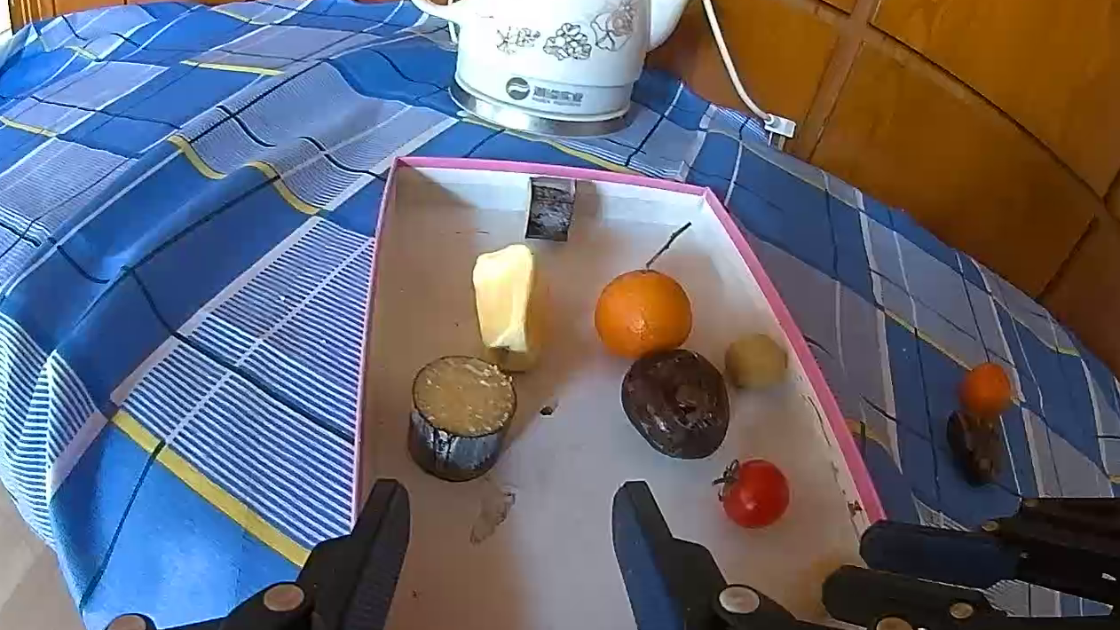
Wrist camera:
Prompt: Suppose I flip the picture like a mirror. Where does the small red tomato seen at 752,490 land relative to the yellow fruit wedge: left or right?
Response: left

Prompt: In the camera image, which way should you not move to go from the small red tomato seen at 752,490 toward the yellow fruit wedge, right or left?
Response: right

